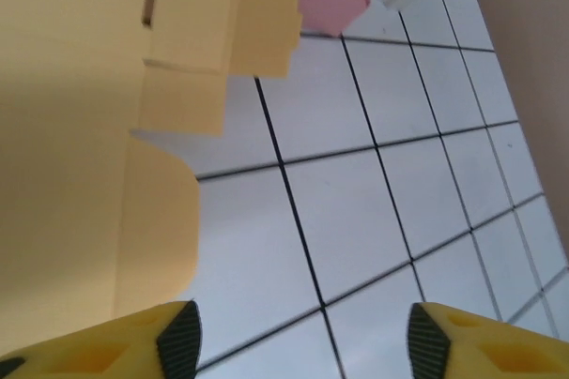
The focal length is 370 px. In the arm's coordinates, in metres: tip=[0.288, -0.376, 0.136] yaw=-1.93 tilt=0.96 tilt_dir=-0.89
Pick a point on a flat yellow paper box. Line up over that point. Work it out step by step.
Flat yellow paper box: pixel (66, 144)
Spot straight below the gripper: (160, 312)
Gap right in the image ≈ -0.056 m
Gap up in the image ≈ 0.079 m
Image right, in the arm's axes = (cos(yaw), sin(yaw)) = (cos(-1.93), sin(-1.93)) = (-0.352, -0.936)
Image up, in the arm's axes = (-sin(yaw), cos(yaw)) = (0.936, -0.352)
Move = gap right * image right + gap up * image up = -0.056 * (-0.352, -0.936) + 0.079 * (0.936, -0.352) = (0.094, 0.025) m
New position = tip + move = (0.288, -0.376) + (0.094, 0.025) = (0.382, -0.351) m
Length of the move = sqrt(0.094^2 + 0.025^2) = 0.097 m
Already lined up (within 0.02 m)? 0.097 >= 0.02, so no
